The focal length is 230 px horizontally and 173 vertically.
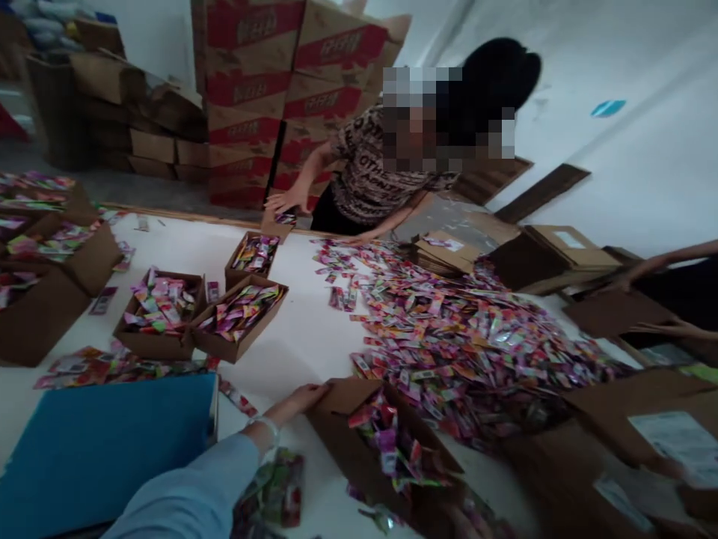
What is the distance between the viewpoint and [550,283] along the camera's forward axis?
131.4 centimetres

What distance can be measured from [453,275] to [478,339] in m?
0.429

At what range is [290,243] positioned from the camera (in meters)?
1.027

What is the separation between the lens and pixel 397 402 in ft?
1.480

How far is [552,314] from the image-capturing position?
1.470m

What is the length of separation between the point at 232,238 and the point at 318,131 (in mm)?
1408

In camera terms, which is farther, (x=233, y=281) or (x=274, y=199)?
(x=274, y=199)

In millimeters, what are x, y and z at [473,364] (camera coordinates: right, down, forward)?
(322, 369, 789)

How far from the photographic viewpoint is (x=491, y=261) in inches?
63.64

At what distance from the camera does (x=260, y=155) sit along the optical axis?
168.1cm

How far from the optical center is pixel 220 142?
1498 mm

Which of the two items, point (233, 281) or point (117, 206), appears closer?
point (233, 281)

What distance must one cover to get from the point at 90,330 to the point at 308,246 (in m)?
0.826

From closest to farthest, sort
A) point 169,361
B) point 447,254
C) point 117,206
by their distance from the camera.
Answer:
1. point 169,361
2. point 117,206
3. point 447,254

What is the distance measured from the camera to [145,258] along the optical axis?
671 millimetres

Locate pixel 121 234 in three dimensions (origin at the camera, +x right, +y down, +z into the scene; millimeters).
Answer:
(-878, -176, 691)

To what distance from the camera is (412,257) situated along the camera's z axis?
129.2cm

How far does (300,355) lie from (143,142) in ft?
8.458

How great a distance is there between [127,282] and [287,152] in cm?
172.3

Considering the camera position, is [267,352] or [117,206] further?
[117,206]

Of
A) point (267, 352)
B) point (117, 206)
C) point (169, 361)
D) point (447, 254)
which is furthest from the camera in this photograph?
point (447, 254)

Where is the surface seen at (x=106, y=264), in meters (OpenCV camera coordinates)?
(-0.731, -0.022, 0.532)

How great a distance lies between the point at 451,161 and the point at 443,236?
63.4 cm
